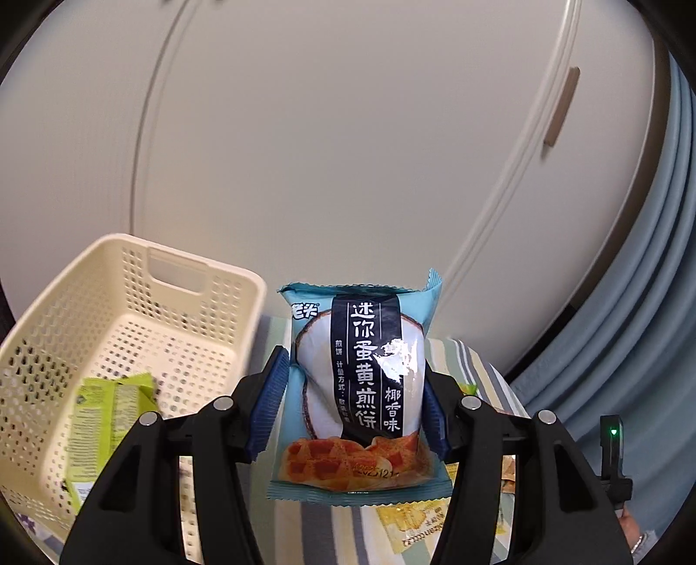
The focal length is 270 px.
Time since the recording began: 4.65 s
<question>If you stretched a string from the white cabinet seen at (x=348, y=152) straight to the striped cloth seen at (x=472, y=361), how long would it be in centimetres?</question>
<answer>The straight-line distance between the white cabinet seen at (x=348, y=152) and the striped cloth seen at (x=472, y=361) is 43.7 cm.</answer>
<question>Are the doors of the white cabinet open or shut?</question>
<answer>The white cabinet's doors are shut.</answer>
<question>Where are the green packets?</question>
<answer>The green packets are inside the cream plastic basket on the left.</answer>
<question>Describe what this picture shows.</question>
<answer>A black gripper with blue pads holds a blue snack packet above a striped cloth, with a cream basket holding green packets on the left, a white cabinet behind and a blue-grey curtain on the right.</answer>
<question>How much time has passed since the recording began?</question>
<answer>4.65 s</answer>
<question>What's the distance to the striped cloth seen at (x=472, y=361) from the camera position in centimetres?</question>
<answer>The range from the camera to the striped cloth seen at (x=472, y=361) is 47.1 cm.</answer>
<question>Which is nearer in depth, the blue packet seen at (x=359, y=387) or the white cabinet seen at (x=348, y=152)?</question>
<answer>In the depth comparison of the blue packet seen at (x=359, y=387) and the white cabinet seen at (x=348, y=152), the closer one is the blue packet.</answer>
